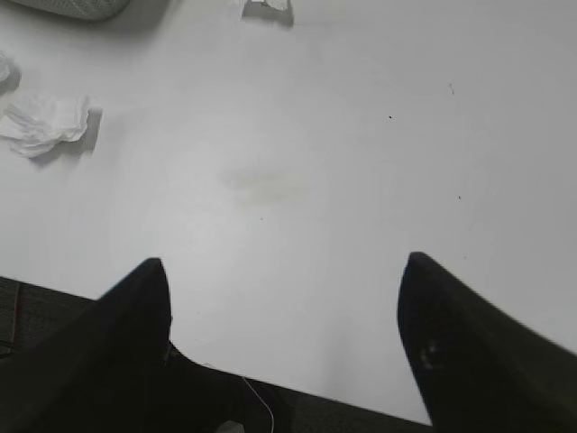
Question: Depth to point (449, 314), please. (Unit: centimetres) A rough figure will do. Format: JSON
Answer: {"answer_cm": 9}

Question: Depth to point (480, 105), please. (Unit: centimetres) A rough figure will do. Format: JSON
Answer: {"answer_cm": 34}

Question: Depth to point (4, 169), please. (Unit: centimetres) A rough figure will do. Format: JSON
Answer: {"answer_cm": 34}

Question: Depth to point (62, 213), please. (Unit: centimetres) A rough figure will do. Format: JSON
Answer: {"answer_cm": 33}

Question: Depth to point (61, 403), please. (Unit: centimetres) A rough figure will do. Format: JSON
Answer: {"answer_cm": 7}

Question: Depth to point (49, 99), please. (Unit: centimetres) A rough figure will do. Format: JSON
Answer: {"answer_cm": 35}

